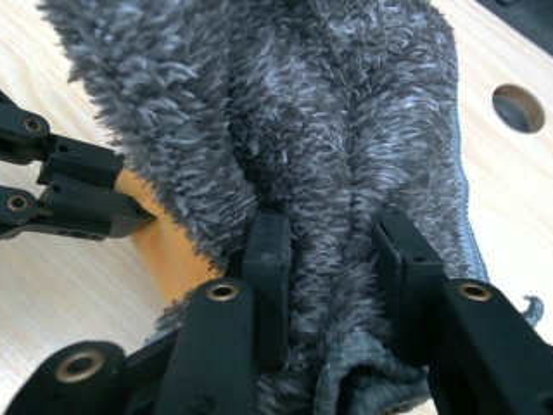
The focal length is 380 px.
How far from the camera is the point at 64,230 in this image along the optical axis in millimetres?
136

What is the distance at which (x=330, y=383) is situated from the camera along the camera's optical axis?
7.9cm

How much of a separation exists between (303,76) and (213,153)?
1.40 inches

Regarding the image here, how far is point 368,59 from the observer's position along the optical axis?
112mm

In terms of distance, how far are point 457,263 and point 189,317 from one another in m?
0.079

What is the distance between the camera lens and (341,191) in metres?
0.100

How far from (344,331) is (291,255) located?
0.072 feet

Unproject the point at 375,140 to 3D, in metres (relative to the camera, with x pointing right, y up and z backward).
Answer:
(0.030, 0.020, -0.111)

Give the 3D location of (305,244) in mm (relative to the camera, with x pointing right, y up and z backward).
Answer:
(8, -10, -97)

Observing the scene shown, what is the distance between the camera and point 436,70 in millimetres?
115

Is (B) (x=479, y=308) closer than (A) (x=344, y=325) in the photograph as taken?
Yes

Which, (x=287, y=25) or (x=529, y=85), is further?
(x=529, y=85)

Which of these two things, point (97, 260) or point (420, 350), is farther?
point (97, 260)

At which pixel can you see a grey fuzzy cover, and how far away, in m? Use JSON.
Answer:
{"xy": [292, 121], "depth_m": 0.096}

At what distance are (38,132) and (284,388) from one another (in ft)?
0.372

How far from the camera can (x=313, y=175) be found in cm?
9.7

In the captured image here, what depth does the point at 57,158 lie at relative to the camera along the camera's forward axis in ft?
0.429

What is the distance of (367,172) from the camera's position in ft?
0.351
